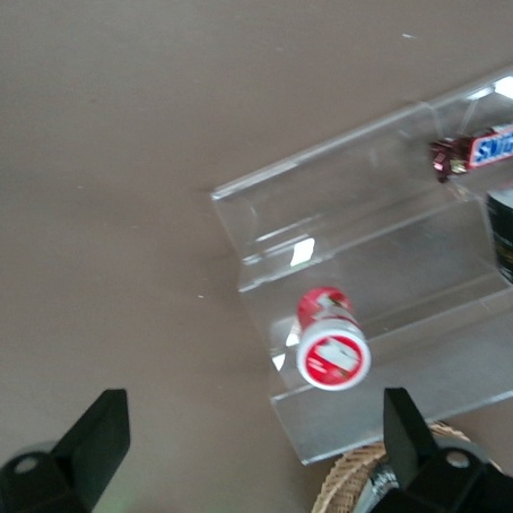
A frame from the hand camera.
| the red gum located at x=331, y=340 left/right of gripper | right |
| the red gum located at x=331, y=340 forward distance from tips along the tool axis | 6.5 inches |
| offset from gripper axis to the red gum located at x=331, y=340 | right: 1.7 inches, down: 1.6 inches |
